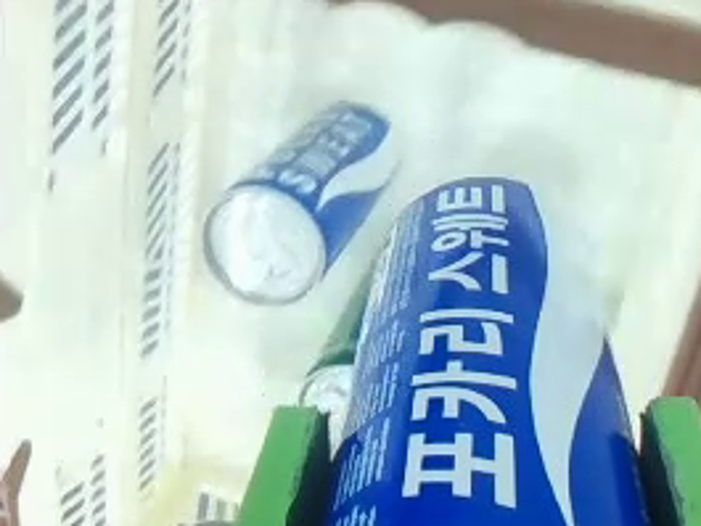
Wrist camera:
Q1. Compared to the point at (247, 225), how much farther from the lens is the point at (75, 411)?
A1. about 6.4 cm

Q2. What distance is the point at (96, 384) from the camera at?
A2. about 44.6 cm

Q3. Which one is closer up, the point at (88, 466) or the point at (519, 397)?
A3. the point at (519, 397)

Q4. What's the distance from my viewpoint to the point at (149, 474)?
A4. about 55.9 cm

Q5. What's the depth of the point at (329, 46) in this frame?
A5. about 46.2 cm

